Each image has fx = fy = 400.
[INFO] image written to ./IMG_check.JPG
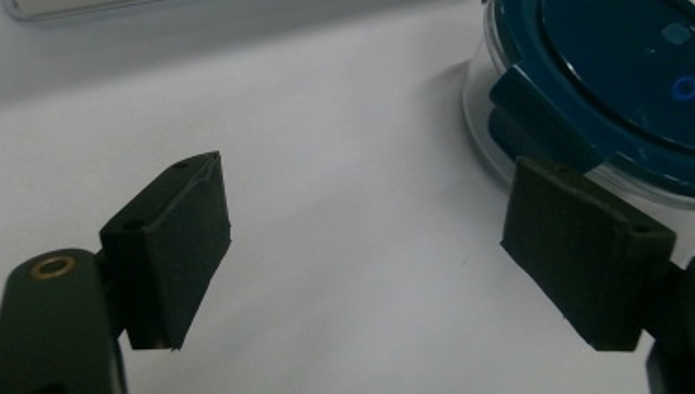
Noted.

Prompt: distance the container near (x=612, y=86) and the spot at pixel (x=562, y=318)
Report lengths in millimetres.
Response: About 106 millimetres apart.

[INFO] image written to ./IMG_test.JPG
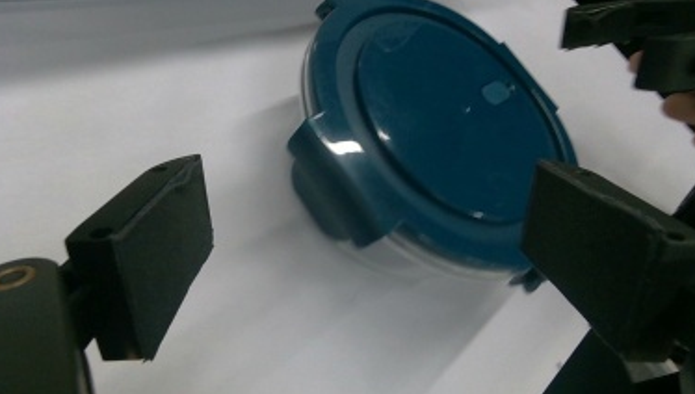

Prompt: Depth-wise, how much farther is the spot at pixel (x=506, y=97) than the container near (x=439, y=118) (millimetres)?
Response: Around 31 millimetres deeper.

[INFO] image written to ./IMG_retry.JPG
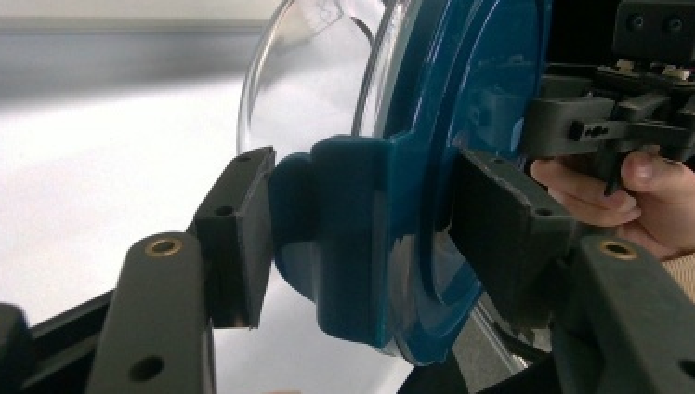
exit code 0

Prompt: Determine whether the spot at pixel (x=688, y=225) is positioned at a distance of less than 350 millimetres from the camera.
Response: Yes

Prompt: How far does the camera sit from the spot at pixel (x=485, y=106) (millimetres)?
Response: Maybe 137 millimetres.

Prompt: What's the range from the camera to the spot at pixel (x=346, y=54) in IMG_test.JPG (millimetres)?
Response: The camera is 164 millimetres from the spot at pixel (x=346, y=54) in IMG_test.JPG.

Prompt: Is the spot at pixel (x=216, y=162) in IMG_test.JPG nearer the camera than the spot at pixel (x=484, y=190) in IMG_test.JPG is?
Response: No

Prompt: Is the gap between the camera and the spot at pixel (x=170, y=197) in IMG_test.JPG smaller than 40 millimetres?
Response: No

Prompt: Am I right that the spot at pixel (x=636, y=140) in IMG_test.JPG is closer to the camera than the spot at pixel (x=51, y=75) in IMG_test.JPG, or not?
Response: No

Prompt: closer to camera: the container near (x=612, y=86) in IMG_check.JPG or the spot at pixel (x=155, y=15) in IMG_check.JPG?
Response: It's the container near (x=612, y=86) in IMG_check.JPG.

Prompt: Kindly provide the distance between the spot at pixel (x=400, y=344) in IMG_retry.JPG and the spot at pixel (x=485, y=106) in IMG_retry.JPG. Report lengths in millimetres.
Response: Close to 82 millimetres.

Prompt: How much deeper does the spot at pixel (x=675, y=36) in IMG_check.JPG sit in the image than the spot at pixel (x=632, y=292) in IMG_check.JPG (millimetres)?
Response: I'd say 119 millimetres.

